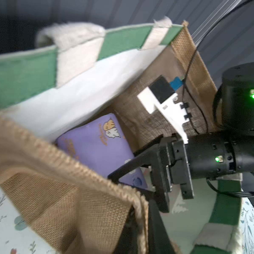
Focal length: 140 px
Relative to my gripper, is the lavender tissue pack near column 98, row 149 on the left or the right? Answer: left
would 2 inches of forward travel leave the gripper short of the lavender tissue pack near column 98, row 149 Answer: Yes
